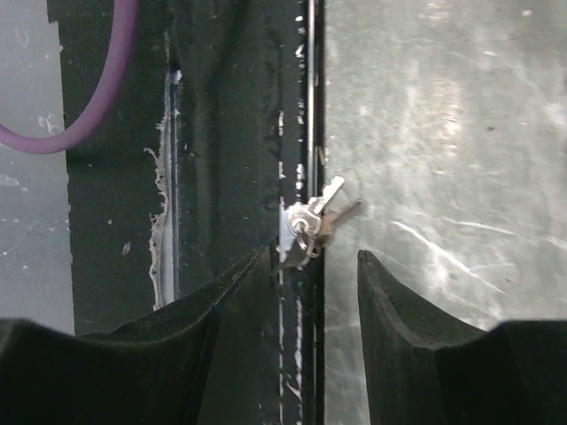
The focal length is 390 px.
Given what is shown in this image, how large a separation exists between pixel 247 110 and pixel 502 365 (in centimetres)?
16.0

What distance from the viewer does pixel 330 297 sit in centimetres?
17.2

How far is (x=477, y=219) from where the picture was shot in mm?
152

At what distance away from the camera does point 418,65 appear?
15.4cm

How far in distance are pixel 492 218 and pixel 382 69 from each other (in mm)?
78

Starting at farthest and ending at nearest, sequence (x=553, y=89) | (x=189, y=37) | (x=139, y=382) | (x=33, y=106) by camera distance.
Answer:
(x=33, y=106), (x=189, y=37), (x=553, y=89), (x=139, y=382)

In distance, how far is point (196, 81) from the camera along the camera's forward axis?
0.589 feet

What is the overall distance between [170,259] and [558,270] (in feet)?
0.558

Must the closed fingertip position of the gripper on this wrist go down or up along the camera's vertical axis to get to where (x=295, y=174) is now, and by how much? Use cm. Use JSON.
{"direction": "up", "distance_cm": 3.5}

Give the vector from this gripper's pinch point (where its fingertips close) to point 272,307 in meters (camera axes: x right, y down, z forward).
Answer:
(-0.016, 0.026, 0.031)

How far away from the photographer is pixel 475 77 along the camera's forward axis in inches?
5.84

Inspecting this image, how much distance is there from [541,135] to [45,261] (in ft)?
0.784

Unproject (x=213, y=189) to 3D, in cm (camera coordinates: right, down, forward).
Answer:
(-3.1, -1.1, 18.2)

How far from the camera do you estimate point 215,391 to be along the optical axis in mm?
81

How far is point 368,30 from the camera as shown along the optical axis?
0.522ft

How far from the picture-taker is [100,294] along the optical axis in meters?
0.200

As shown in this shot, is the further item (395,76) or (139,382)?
(395,76)

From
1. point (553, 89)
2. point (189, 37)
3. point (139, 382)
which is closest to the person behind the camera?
point (139, 382)

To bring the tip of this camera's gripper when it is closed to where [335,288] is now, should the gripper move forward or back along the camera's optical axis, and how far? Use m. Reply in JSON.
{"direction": "forward", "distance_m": 0.022}

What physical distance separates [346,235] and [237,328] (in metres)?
0.081

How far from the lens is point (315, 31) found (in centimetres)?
16.5

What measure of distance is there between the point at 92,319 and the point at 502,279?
194 mm

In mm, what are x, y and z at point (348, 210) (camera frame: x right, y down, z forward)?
(29, -1, 167)

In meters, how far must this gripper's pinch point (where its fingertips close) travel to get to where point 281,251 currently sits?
0.030

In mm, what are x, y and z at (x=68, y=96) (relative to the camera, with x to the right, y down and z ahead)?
(-103, -56, 196)

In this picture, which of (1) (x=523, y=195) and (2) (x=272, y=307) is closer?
(1) (x=523, y=195)

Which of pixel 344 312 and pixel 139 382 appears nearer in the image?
pixel 139 382
